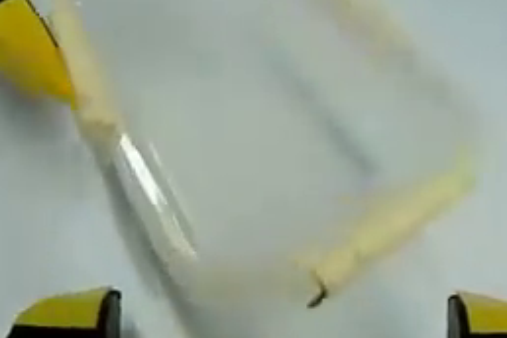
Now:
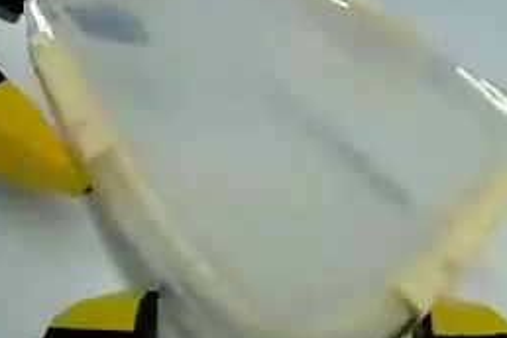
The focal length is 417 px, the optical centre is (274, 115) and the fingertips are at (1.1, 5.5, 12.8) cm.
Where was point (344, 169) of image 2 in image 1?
[321, 139]
